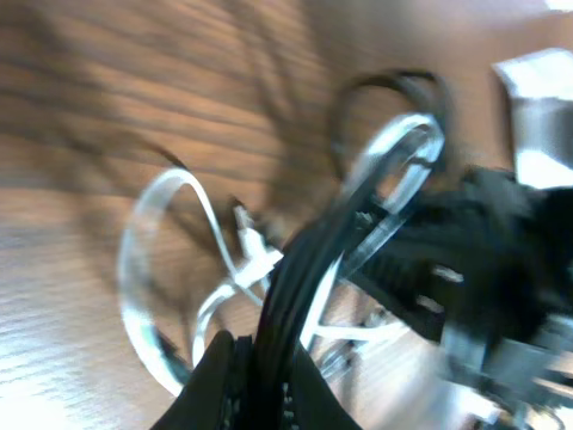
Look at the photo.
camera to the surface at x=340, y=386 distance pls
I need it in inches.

11.7 in, roughly.

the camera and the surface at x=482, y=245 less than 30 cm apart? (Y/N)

Y.

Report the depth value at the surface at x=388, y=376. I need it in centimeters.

35.7 cm from the camera.

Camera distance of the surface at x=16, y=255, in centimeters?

I'd say 12.4 cm.

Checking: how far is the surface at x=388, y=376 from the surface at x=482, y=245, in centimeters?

23.2 cm

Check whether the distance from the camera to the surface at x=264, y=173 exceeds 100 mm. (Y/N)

Y.

